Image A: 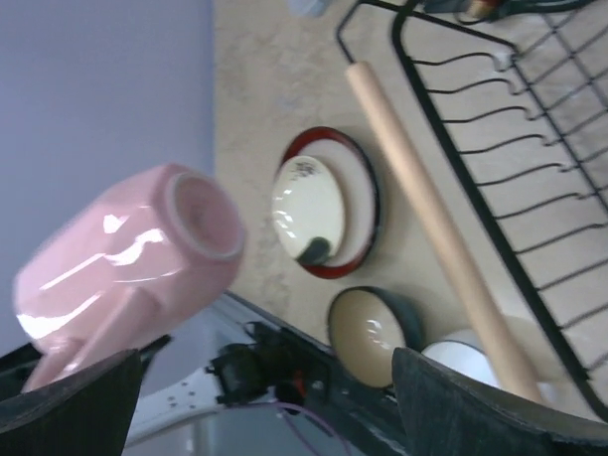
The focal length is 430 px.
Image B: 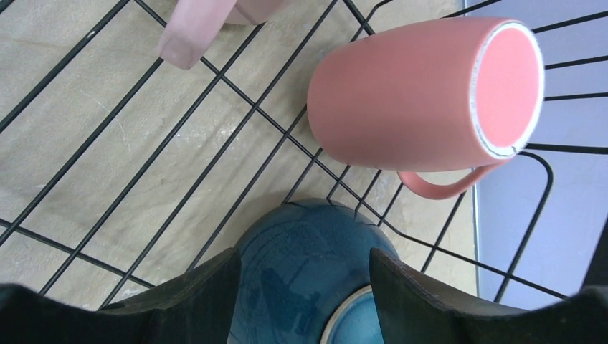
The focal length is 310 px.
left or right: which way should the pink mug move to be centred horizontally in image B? Left.
